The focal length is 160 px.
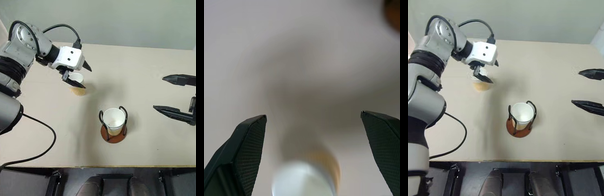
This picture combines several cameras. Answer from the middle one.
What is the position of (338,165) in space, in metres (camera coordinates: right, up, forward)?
(0.041, -0.075, 0.181)

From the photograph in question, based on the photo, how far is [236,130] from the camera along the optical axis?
7.3 cm

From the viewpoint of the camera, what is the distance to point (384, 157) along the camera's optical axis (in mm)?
80

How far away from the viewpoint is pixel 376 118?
8.8 cm

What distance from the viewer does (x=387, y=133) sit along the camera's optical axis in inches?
3.04

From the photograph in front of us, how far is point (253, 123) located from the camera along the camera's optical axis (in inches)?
3.28

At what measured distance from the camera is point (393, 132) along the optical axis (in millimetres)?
73

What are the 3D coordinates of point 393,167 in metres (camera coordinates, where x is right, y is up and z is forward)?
(0.041, -0.031, 0.074)

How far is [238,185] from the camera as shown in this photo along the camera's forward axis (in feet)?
0.205

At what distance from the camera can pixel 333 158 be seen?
0.192 meters

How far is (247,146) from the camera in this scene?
0.230 ft
